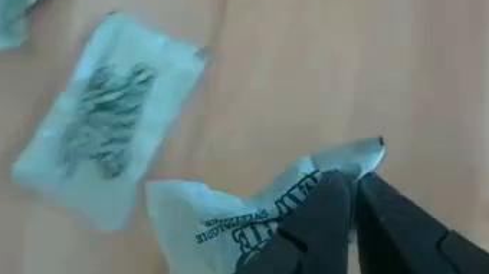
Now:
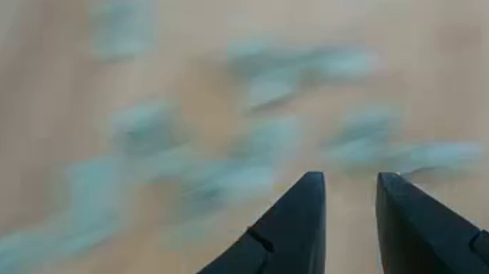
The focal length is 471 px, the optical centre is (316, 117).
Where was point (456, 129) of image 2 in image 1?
out of view
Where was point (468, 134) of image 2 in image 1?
out of view
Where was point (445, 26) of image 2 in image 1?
out of view
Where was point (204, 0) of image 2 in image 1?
out of view
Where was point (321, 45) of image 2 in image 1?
out of view
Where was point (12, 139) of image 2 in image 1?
out of view
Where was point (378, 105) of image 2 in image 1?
out of view
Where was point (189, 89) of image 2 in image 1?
out of view
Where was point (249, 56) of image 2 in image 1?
out of view
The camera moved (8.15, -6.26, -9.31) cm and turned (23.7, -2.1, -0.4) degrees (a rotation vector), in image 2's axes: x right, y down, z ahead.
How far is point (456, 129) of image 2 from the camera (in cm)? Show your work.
Same point in image 1: out of view, so can't triangulate
Estimated depth: about 30.8 cm
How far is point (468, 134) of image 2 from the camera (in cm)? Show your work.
Same point in image 1: out of view, so can't triangulate
Estimated depth: about 30.7 cm
